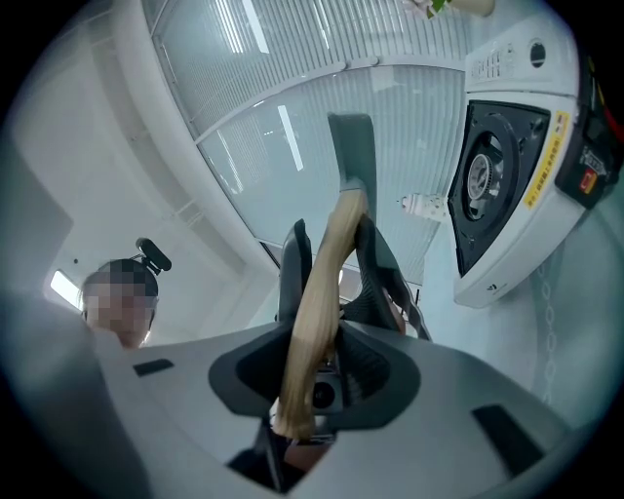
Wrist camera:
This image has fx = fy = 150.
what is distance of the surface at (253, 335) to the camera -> It's roughly 0.08 meters from the lens.
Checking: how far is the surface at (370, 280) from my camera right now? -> Around 0.11 meters.
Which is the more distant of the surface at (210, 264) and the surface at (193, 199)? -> The surface at (210, 264), by depth.
